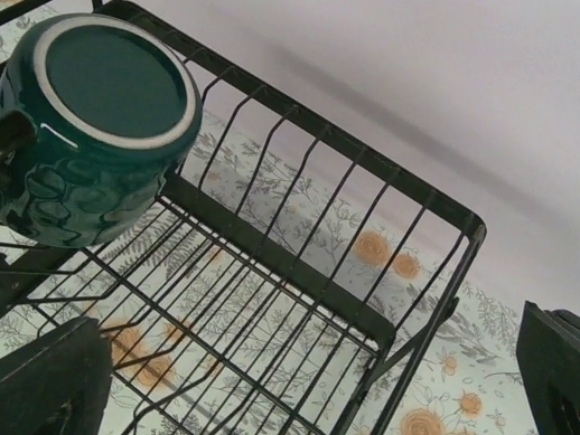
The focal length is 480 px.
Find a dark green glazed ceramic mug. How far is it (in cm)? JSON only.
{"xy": [87, 135], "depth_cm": 20.2}
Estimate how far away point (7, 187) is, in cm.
20.9
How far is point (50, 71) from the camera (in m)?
0.208
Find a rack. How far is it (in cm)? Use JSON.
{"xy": [239, 314], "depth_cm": 45.1}
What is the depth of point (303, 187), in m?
0.552
